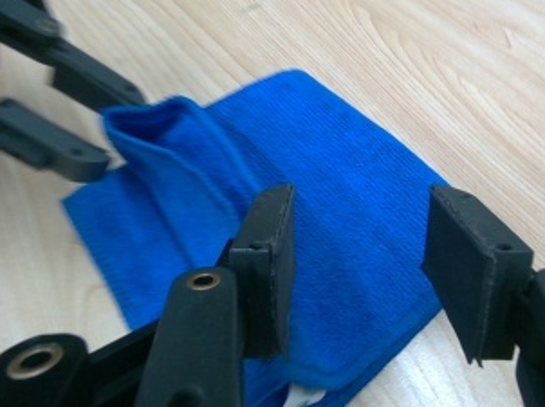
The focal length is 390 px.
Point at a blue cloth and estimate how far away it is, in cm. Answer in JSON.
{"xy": [157, 217], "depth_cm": 17.5}
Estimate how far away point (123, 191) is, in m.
0.18
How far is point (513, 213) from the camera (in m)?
0.19
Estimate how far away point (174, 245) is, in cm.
16.9
